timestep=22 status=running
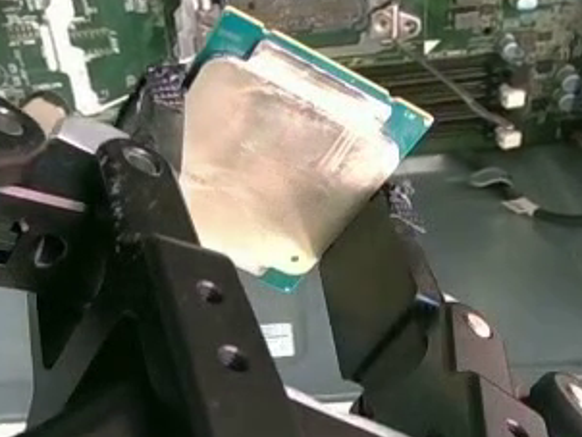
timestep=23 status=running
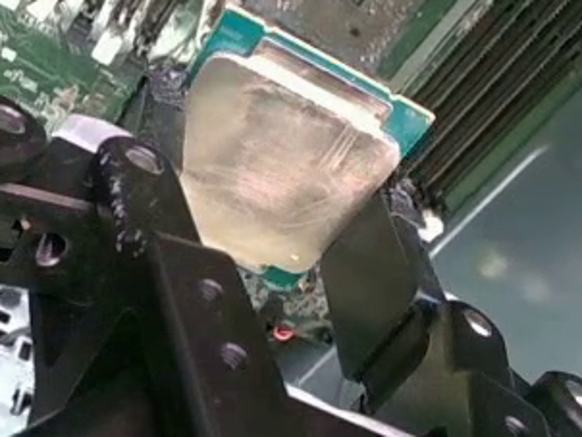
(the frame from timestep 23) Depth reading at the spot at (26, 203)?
Somewhere near 3.9 inches.

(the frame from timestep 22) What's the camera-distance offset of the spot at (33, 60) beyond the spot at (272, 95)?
Estimated 7.2 inches.

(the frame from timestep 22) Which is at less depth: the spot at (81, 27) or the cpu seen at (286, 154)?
Going with the cpu seen at (286, 154).

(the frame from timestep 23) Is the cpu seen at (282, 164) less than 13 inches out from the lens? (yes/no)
Yes.

